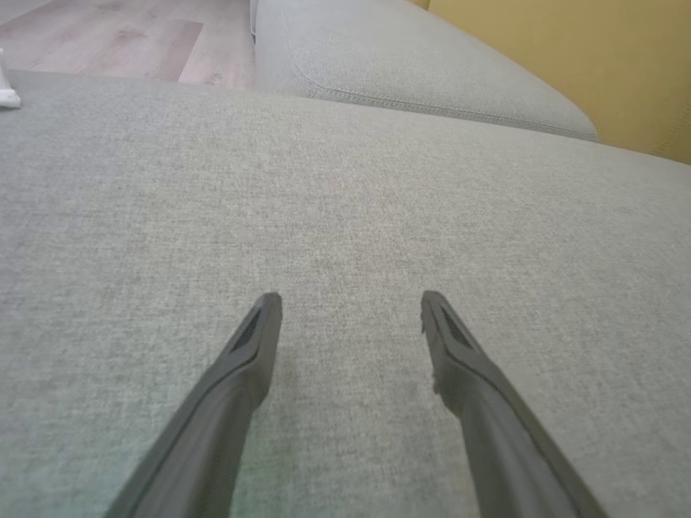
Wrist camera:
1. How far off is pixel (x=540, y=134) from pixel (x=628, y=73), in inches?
Roughly 18.2 in.
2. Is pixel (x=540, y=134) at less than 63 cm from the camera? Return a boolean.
True
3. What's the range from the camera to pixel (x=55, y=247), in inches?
4.7 in, roughly.
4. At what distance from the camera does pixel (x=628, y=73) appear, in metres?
About 0.605 m from the camera.
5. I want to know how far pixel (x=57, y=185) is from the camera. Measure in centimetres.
Approximately 14.3 cm.
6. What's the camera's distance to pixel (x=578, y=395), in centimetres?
The depth is 11.6 cm.
